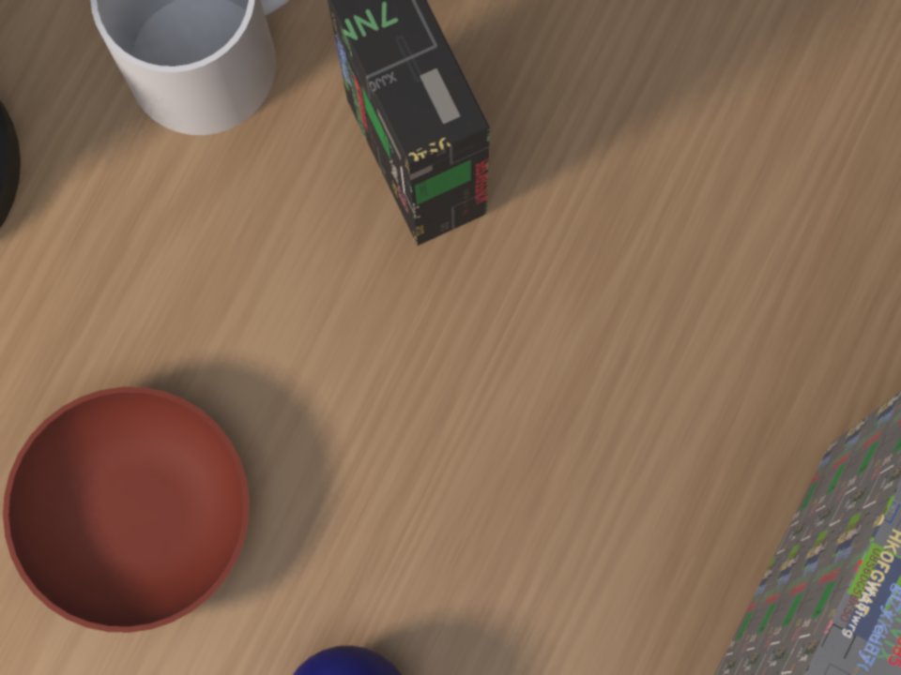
Input: How far apart are point <887, 562> and the box located at <414, 112> in real space, point to point?
(A) 136mm
(B) 315mm
(C) 207mm
Output: B
Input: How far apart are the bowl located at <126, 509> and point <151, 425> in real space, point to point?
(A) 33mm
(B) 47mm
Output: B
Input: How far apart are point <76, 447> and point <665, 434> in real space, point to point?
(A) 120mm
(B) 312mm
(C) 193mm
Output: B
Input: How far apart are point <205, 70> and point <228, 112> in real space, point to point?
(A) 11mm
(B) 39mm
(C) 21mm
(D) 74mm
Output: D
Input: what is distance of the box located at <414, 112> to the camera
(A) 905mm
(B) 496mm
(C) 1650mm
(D) 272mm
Output: A
Input: Estimate depth: the bowl located at <126, 509>.
(A) 1028mm
(B) 477mm
Output: A
Input: Looking at this photo, is point <205, 70> farther from the camera than point <887, 562>?
(A) Yes
(B) No
Output: A
Input: What's the range from the camera to point <228, 112>?
(A) 495mm
(B) 1047mm
(C) 234mm
Output: B
